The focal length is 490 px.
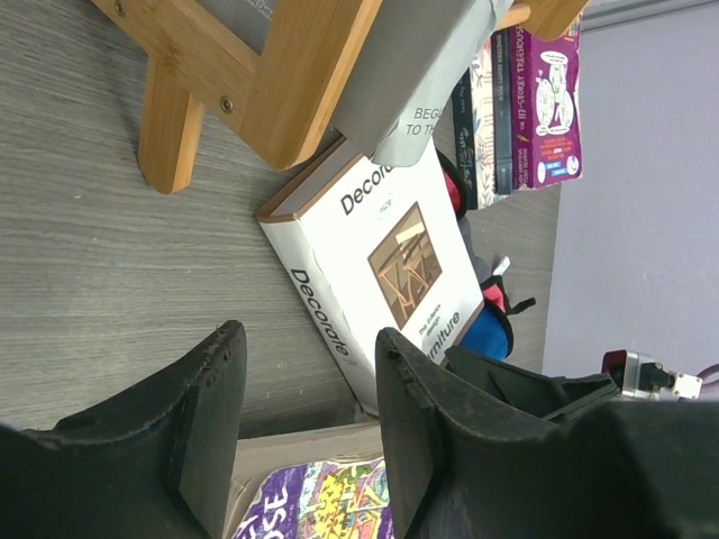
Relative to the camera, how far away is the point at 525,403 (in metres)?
0.389

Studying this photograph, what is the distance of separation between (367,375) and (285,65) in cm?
26.5

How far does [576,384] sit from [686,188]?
53.4 cm

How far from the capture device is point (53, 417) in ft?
0.733

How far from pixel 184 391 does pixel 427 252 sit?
0.341 m

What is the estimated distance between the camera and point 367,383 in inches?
15.21

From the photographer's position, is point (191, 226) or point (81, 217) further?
point (191, 226)

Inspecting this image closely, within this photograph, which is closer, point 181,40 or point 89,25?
point 181,40

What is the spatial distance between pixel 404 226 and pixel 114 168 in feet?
0.713

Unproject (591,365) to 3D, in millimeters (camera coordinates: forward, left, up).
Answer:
(820, -375, -156)

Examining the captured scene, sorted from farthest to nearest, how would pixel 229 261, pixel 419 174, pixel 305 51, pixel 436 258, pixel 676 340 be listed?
pixel 676 340 > pixel 436 258 > pixel 419 174 > pixel 229 261 > pixel 305 51

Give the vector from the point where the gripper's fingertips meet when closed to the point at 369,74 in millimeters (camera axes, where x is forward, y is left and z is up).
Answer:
(20, -19, 86)

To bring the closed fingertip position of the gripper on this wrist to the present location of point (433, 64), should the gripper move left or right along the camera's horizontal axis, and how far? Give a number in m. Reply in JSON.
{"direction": "right", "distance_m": 0.040}

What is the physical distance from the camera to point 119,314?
247 millimetres

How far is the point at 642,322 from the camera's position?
78.4cm

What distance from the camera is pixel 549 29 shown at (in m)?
0.423

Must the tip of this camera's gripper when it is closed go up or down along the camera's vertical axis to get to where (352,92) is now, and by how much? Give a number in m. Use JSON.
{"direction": "up", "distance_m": 0.082}

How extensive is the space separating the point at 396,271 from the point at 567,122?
0.355 metres

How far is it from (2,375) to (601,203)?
33.35 inches

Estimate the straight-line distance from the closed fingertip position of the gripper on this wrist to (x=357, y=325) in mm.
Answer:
204

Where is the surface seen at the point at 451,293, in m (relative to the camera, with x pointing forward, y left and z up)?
(0.448, -0.082, -0.022)

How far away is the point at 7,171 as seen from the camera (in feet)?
0.657

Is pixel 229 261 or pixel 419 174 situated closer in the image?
pixel 229 261

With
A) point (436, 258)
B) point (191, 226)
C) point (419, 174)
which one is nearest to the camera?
point (191, 226)

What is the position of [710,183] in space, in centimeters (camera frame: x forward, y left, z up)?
(74.6, -50.7, 12.5)

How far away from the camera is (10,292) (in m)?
0.205

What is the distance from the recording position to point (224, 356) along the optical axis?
0.355ft
